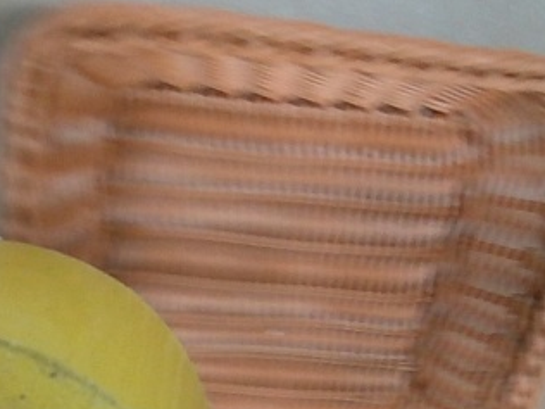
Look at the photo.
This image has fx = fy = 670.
Find the distance between the basket at (x=354, y=270) and the camera. Answer in a sentence. Write "N/A" for anything that's not in the picture.

Looking through the camera, the basket at (x=354, y=270) is about 333 millimeters away.

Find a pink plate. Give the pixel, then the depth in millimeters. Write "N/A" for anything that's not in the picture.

N/A

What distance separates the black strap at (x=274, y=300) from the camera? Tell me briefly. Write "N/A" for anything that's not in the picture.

N/A

Is point (x=526, y=19) nearer to the point the photo was taken from than point (x=363, y=402)? Answer yes or no.

yes

